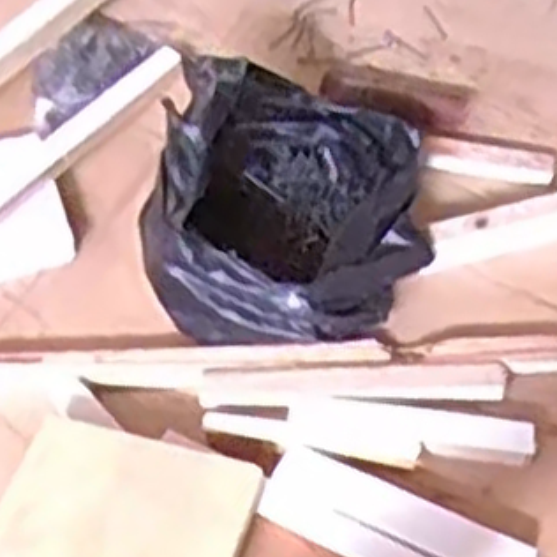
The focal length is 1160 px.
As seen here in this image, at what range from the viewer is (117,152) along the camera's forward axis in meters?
0.797

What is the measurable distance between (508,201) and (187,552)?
32.1cm

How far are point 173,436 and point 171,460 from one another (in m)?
0.039

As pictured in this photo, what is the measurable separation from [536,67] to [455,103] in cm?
8.1

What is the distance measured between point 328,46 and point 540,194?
0.213m

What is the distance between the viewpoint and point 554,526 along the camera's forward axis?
0.645 metres

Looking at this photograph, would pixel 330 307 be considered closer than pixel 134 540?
No

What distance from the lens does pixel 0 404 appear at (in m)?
0.689

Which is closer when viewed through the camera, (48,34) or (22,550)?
(22,550)

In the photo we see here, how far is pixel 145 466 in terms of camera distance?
61.9cm

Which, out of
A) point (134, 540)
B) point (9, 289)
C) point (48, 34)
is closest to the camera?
point (134, 540)

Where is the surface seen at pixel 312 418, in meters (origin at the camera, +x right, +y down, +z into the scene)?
(0.020, 0.080, 0.669)

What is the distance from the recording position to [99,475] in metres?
0.616

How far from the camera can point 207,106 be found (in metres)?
0.694

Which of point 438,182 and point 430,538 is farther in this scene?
point 438,182

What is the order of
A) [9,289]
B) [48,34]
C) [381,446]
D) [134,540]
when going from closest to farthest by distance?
[134,540] < [381,446] < [9,289] < [48,34]

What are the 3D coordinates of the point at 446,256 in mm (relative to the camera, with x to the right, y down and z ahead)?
(106, -14, 727)

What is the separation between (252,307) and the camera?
2.259 ft

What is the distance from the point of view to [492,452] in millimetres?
660

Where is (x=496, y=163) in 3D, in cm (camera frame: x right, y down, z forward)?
(14.9, -7.9, 78.4)

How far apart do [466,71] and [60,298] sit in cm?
34.0

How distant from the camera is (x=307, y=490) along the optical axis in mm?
646

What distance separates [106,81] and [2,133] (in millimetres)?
79
